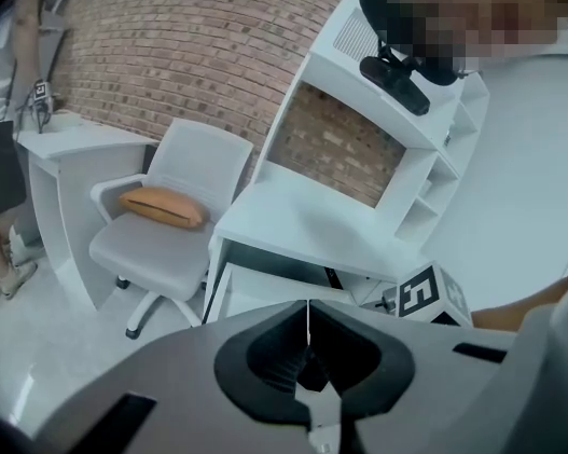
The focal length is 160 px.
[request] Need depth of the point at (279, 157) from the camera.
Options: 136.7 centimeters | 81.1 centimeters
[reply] 81.1 centimeters
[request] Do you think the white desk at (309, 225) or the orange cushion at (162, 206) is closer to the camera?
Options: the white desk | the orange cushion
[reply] the white desk
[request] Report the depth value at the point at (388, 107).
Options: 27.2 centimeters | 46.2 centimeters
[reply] 46.2 centimeters
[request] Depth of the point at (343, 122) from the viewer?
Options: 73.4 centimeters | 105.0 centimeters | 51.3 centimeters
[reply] 73.4 centimeters
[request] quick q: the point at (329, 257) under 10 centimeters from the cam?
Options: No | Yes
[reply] No
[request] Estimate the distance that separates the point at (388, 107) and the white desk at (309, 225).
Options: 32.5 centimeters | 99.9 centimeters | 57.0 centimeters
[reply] 57.0 centimeters
